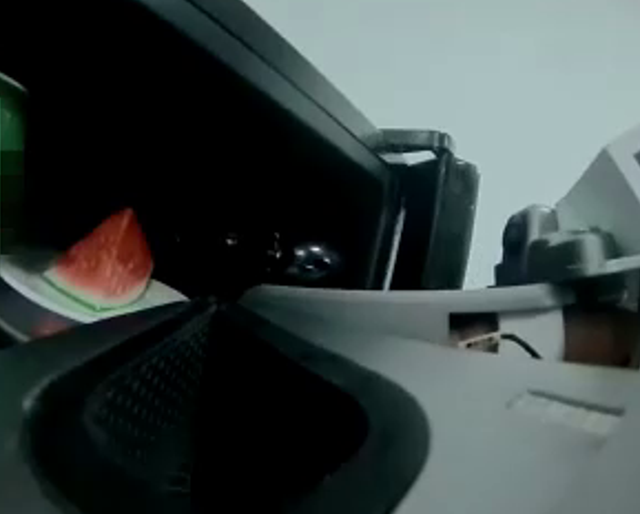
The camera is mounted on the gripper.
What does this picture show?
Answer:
It is a tilted close-up of a dark, box-like space with a red wedge of fruit on a pale dish inside, seen past black and grey parts in the foreground.
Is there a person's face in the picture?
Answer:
No, no face is visible.
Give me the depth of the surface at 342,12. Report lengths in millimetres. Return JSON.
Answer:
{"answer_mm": 1083}
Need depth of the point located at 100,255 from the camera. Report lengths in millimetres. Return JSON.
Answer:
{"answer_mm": 182}
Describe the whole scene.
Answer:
A dark, black-framed opening fills the upper left, with a red wedge of fruit with a pale rind on a light dish and something green at the left edge. Black and grey parts, probably belonging to the gripper, take up the bottom of the view. A plain pale background fills the upper right, with more grey and black parts at the right edge.
